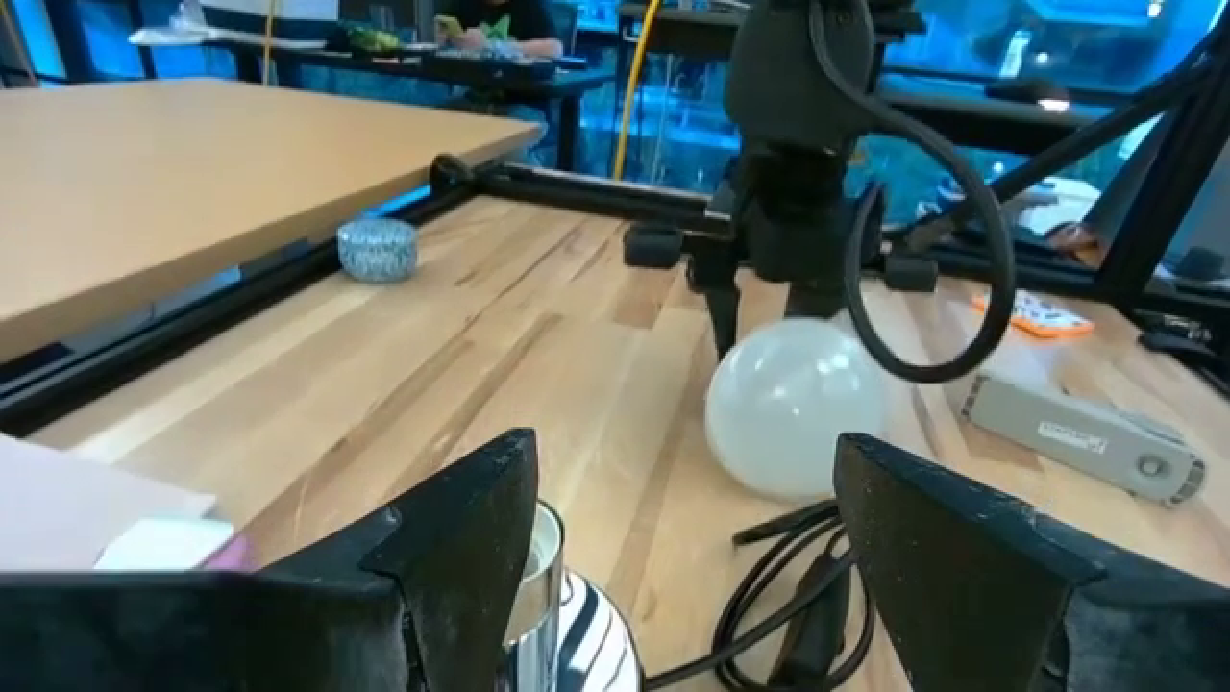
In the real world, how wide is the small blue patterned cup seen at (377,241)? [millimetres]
Somewhere near 62 millimetres.
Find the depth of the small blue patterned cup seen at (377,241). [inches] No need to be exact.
That's 20 inches.
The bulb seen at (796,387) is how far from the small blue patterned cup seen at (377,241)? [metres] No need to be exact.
0.38 metres
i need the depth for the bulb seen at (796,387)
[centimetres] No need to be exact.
Roughly 28 centimetres.
